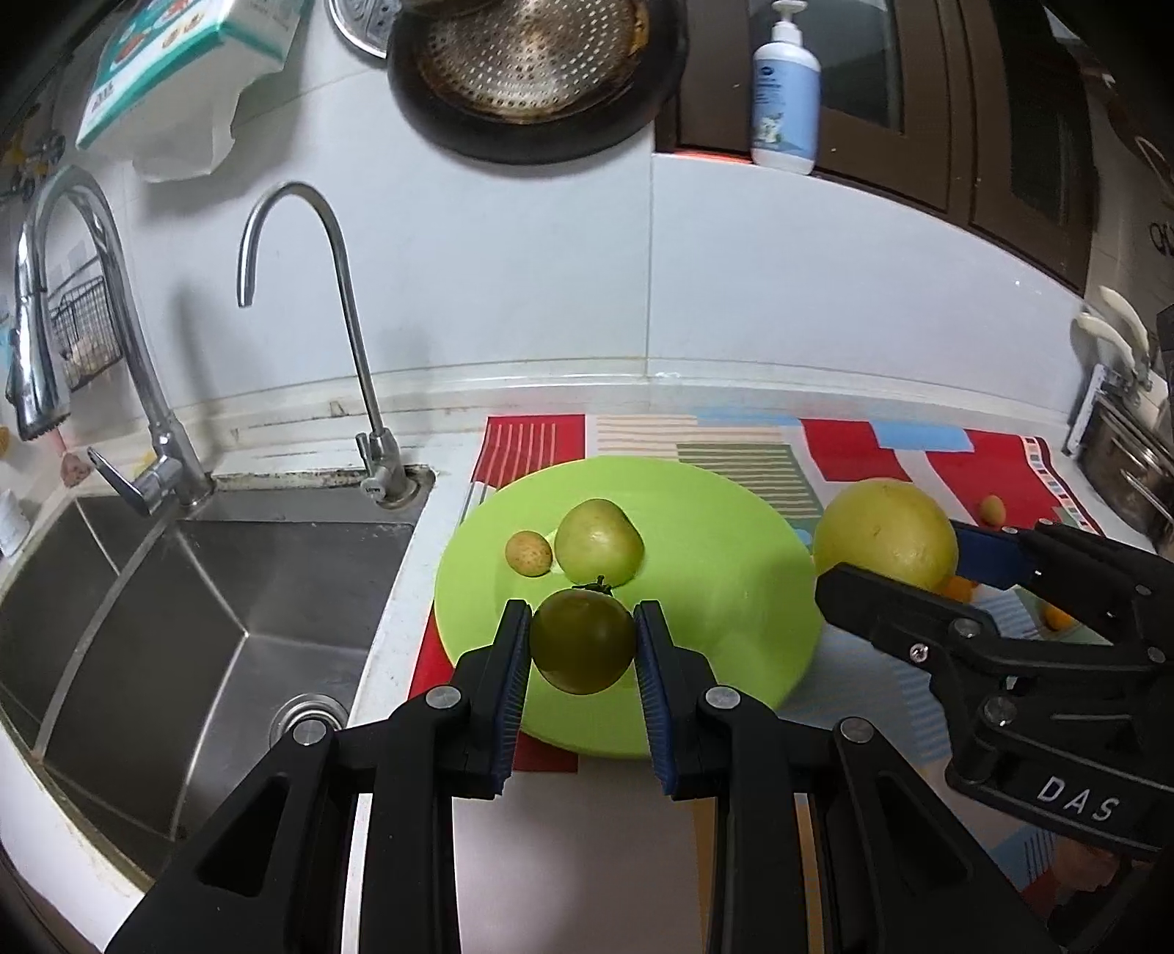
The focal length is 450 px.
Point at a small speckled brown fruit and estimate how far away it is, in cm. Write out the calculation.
Position in the image: (529, 552)
Endpoints: (529, 530), (529, 577)
Size in pixels = 577 − 530 = 47 px
Actual size ≈ 2.7 cm
Distance from the camera = focal length × actual size / size in pixels = 450 × 2.7 / 47 = 25.9 cm
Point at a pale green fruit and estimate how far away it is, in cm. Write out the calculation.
Position in the image: (599, 541)
Endpoints: (572, 509), (623, 585)
Size in pixels = √((623 − 572)² + (585 − 509)²) = 92 px
Actual size ≈ 5.2 cm
Distance from the camera = focal length × actual size / size in pixels = 450 × 5.2 / 92 = 25.4 cm
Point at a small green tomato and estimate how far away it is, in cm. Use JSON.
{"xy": [584, 641], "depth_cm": 10.8}
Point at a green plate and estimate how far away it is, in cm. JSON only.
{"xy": [734, 529], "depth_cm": 28.7}
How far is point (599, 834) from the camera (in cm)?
15.3
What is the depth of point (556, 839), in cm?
15.1
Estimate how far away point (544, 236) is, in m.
0.327
